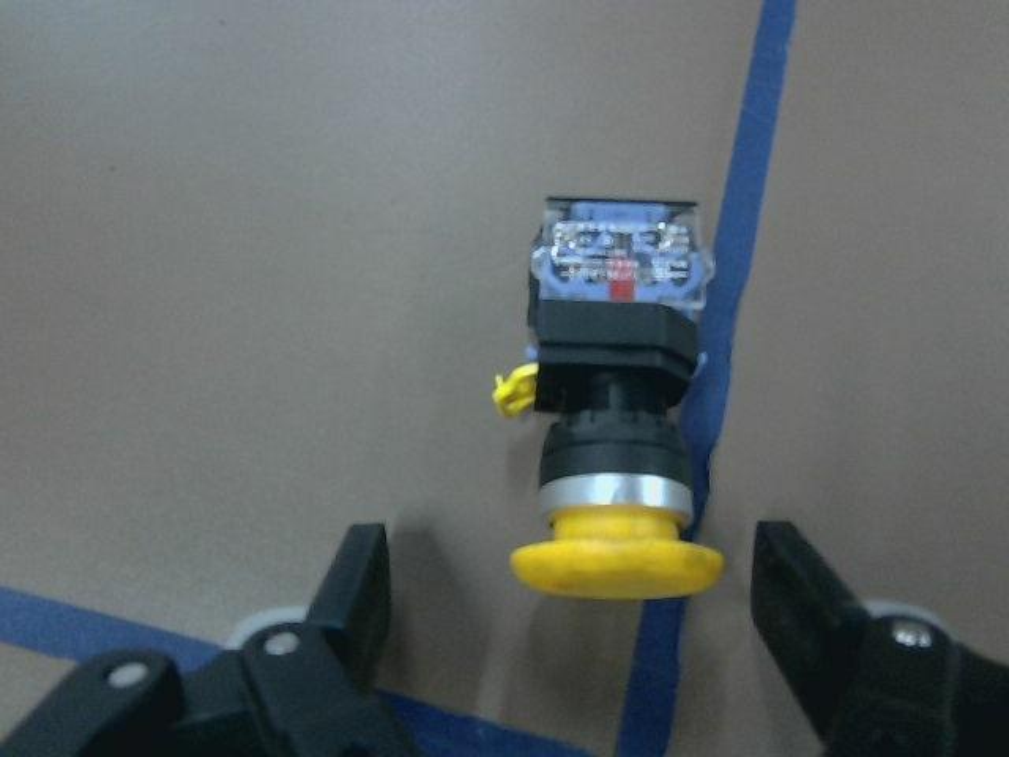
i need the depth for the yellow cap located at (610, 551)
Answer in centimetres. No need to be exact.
~13cm
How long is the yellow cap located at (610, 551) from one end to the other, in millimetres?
~37mm
